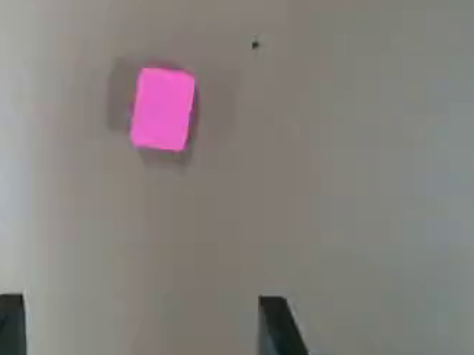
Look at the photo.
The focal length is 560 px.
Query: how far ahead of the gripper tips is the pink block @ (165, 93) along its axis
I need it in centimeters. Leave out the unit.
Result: 8.5
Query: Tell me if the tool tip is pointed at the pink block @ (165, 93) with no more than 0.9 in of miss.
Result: No.
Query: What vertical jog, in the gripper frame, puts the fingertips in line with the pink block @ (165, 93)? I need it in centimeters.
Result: up by 5.7
